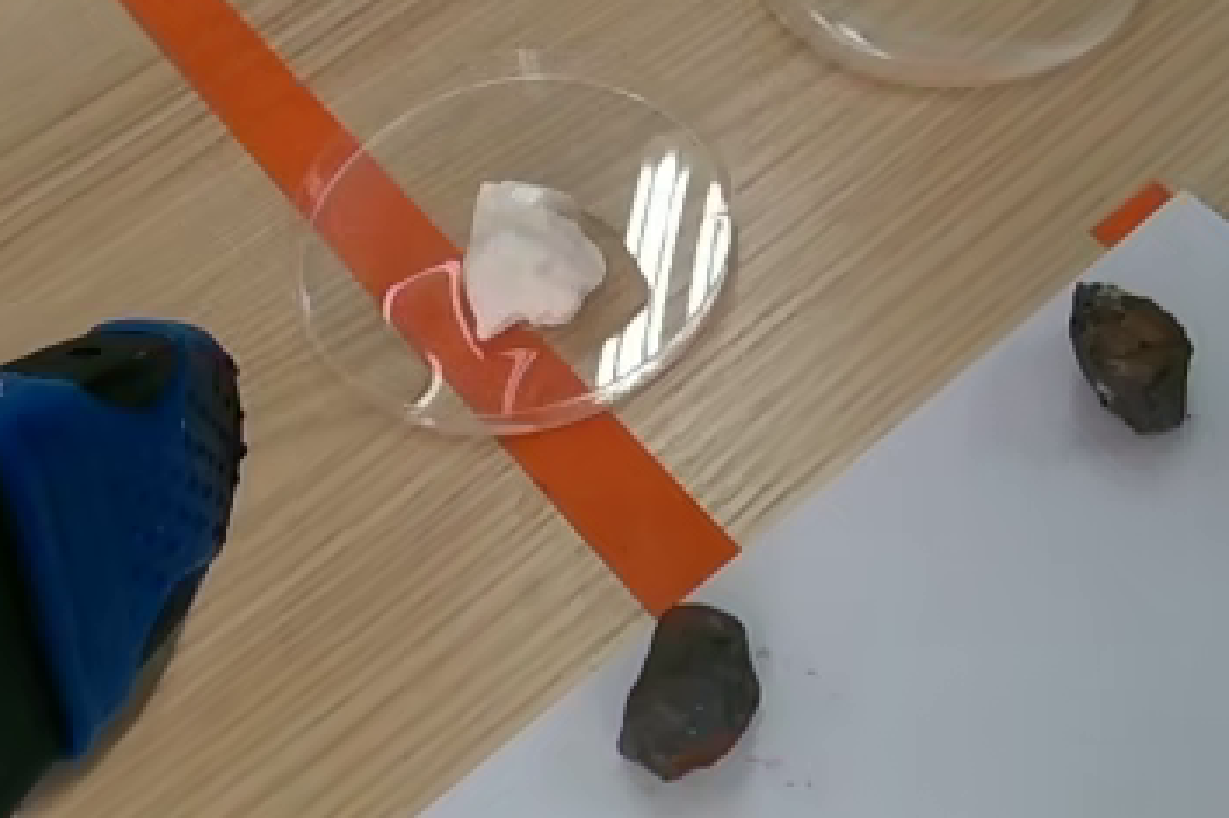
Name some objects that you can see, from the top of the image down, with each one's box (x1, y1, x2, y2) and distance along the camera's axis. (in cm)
1. clear petri dish: [296, 56, 735, 435], 27.9 cm
2. white chunk: [463, 181, 606, 341], 26.4 cm
3. dark brown rock: [1069, 282, 1194, 435], 23.4 cm
4. dark brown rock: [620, 606, 759, 780], 21.1 cm

